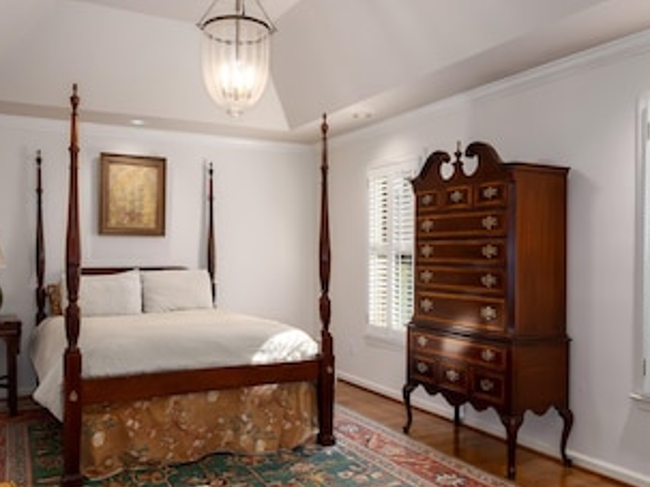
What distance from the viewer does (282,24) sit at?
469 cm

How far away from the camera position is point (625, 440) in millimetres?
3406

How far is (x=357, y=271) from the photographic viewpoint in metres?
5.70

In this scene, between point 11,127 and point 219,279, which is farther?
point 219,279

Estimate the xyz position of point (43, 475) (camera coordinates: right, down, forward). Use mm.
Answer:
(-1604, 1321, 3203)

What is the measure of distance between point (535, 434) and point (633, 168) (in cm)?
175

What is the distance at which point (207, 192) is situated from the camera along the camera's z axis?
5807 millimetres

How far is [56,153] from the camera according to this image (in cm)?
513

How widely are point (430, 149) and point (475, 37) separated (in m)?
1.36

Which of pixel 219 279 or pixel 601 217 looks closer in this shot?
pixel 601 217

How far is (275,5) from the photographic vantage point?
442cm

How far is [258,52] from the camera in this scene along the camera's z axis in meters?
3.18

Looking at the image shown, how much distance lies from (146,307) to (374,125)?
259 cm

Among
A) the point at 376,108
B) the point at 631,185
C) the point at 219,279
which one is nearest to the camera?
the point at 631,185

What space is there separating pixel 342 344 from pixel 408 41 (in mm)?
3095

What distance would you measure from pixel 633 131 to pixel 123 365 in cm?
312

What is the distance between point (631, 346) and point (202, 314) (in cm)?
305

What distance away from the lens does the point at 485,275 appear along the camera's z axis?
3.64 meters

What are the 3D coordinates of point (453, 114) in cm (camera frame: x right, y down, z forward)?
(96, -97, 464)

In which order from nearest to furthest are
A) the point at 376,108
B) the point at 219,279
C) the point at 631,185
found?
the point at 631,185, the point at 376,108, the point at 219,279

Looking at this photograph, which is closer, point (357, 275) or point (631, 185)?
point (631, 185)

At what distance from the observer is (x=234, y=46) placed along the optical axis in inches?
122

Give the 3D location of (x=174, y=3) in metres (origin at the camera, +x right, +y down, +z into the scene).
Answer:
(-1.12, -1.77, 4.37)
